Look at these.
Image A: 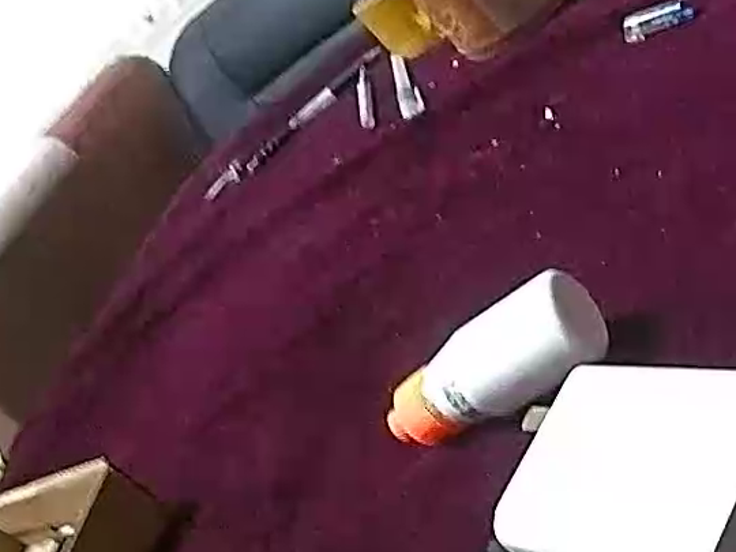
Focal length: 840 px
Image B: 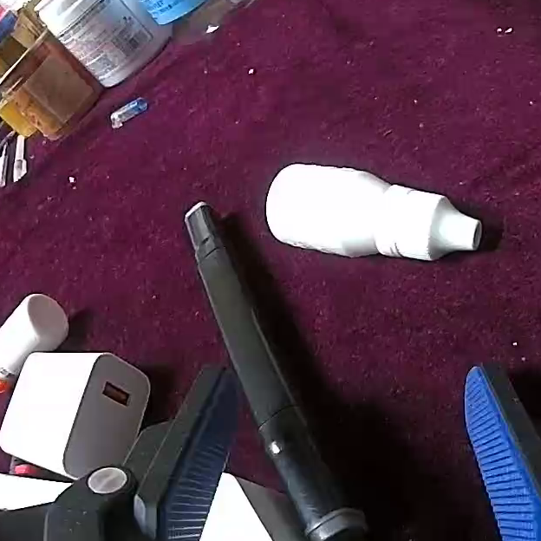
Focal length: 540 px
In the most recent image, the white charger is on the left.
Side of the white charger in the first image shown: right.
